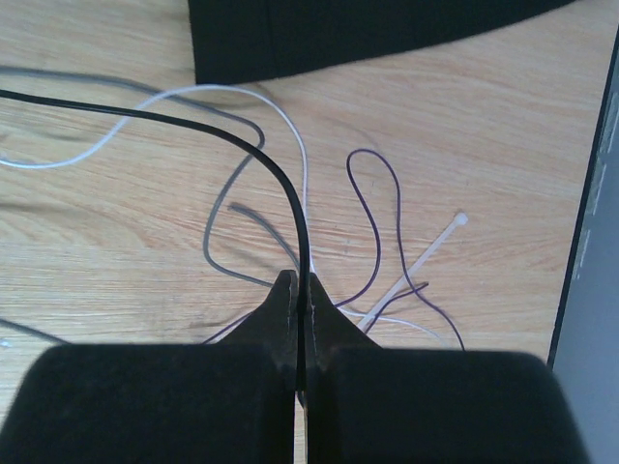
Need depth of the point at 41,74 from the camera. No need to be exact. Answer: 19 centimetres
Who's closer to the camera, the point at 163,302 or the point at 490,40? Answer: the point at 163,302
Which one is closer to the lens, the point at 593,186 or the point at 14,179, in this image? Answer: the point at 14,179
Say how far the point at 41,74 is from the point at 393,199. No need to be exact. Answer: 21 centimetres
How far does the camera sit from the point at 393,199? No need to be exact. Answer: 26 centimetres
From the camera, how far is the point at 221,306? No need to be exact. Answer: 24 centimetres
